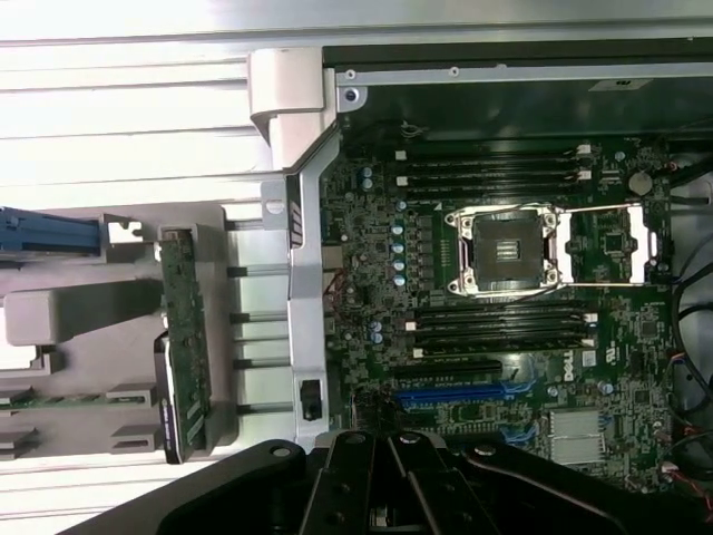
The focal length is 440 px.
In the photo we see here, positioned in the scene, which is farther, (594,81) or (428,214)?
(428,214)

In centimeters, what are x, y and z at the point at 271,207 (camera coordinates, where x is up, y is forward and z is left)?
(3.3, 22.3, 4.3)

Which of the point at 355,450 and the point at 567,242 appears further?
the point at 567,242

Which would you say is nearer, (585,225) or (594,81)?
(594,81)

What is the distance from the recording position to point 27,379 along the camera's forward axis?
0.364m

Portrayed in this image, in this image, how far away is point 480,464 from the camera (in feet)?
0.322

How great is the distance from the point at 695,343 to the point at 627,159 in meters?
0.175

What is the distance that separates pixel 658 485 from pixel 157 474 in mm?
435

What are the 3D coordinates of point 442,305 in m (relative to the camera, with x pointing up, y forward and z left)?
(-0.027, 0.362, -0.072)

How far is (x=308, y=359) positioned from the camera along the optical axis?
0.689 feet

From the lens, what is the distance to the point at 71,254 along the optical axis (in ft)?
1.013

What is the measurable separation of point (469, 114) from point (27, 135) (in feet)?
1.188

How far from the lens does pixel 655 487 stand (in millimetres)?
375

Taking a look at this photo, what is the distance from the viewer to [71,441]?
367 millimetres

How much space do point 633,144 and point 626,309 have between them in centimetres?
13.8

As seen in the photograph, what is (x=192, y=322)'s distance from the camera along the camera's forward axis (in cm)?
33.0

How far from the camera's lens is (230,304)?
1.231ft
